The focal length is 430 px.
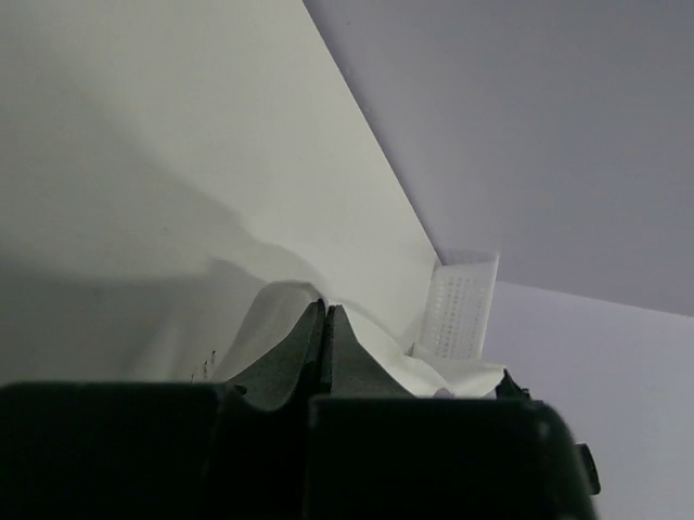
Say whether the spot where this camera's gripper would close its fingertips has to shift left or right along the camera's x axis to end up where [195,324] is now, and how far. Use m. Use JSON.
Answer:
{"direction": "left", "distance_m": 0.052}

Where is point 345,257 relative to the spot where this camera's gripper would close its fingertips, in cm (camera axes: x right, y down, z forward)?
(0.6, -2.2, 16.1)

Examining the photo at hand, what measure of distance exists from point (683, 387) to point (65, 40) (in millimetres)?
1142

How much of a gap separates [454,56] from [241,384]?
0.195 meters

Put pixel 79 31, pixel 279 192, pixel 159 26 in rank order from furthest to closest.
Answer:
pixel 279 192, pixel 159 26, pixel 79 31

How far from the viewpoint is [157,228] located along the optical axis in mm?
137

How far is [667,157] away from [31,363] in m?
0.329

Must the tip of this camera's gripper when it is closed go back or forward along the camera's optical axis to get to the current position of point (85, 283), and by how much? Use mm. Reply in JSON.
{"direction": "back", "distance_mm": 34}

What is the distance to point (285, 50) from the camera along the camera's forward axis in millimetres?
188

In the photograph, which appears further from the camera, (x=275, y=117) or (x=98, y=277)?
(x=275, y=117)

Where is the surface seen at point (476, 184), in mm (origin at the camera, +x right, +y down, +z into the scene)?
(119, -71, 385)

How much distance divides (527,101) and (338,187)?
0.394 ft

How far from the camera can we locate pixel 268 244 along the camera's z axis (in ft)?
0.670

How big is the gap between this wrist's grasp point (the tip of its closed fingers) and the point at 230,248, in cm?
5.5

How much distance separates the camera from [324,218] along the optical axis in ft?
0.862

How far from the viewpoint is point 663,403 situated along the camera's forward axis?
2.910 feet

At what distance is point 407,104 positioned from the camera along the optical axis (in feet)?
0.875

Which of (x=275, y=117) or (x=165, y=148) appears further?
(x=275, y=117)

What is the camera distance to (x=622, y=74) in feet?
0.635

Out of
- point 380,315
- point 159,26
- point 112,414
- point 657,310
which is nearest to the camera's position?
point 112,414

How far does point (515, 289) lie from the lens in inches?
39.88

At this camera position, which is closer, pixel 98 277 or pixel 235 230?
pixel 98 277

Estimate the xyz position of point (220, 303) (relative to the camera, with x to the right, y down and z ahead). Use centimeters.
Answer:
(-5.2, 1.7, 17.6)

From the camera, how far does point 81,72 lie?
0.342ft

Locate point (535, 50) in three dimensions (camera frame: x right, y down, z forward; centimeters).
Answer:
(8.6, -9.7, 19.1)

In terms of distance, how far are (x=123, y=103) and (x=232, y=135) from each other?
2.02 inches
